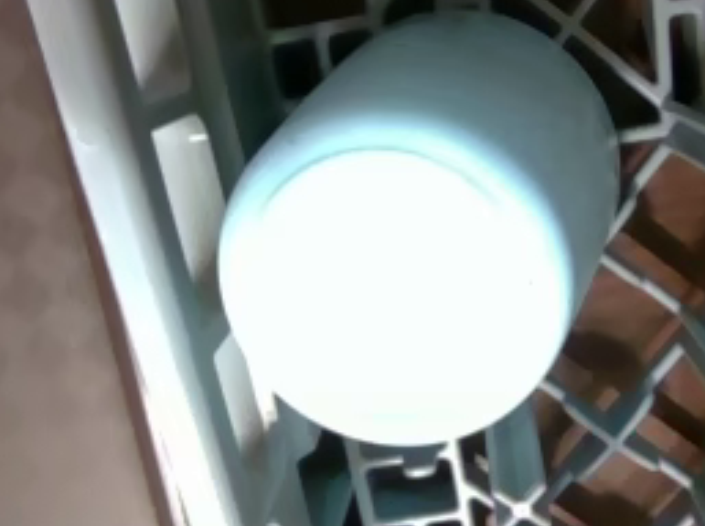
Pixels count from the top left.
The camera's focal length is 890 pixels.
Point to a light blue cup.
(404, 223)
